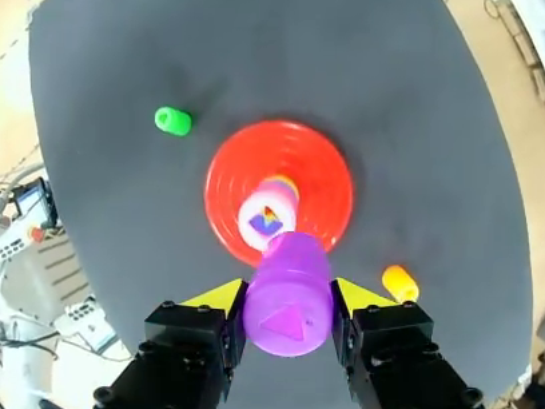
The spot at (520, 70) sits eighty-five centimetres from the camera.
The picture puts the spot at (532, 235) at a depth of ninety-six centimetres.
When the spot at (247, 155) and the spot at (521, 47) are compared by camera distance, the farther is the spot at (521, 47).
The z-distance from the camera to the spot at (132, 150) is thirty-four centimetres.
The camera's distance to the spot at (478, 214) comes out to thirty-one centimetres.
